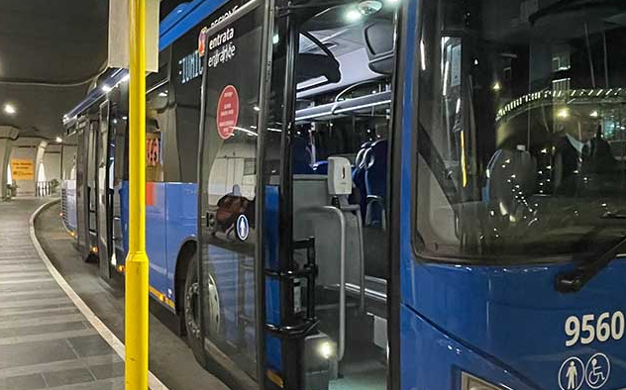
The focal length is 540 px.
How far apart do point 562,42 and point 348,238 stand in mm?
2095

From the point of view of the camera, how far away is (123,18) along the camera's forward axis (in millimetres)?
2439

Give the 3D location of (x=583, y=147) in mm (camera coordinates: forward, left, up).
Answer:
(2583, -1170, 218)

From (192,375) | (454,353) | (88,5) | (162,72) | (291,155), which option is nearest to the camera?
(454,353)

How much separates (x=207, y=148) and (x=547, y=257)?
2665mm

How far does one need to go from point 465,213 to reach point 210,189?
7.78 ft

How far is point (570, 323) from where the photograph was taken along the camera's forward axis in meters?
2.27

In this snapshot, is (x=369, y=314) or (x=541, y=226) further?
(x=369, y=314)

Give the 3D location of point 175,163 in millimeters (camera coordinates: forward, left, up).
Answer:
(5135, 1384, 313)

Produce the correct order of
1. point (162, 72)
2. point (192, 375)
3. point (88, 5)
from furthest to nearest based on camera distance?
1. point (88, 5)
2. point (162, 72)
3. point (192, 375)

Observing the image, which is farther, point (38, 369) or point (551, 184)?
point (38, 369)

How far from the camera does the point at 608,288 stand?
2346 millimetres

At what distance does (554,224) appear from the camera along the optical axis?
234cm

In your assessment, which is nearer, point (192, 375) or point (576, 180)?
point (576, 180)

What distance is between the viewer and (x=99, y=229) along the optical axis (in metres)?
8.48

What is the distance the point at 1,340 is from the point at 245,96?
389 centimetres

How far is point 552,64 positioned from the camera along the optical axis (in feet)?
8.19

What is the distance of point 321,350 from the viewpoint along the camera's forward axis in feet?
10.8

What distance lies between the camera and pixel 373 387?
3.73 m

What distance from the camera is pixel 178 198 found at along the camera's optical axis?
16.4 feet

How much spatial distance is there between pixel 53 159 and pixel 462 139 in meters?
56.1

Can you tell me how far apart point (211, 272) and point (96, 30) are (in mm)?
10111

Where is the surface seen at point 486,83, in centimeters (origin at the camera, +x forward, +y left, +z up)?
(224, -67, 45)
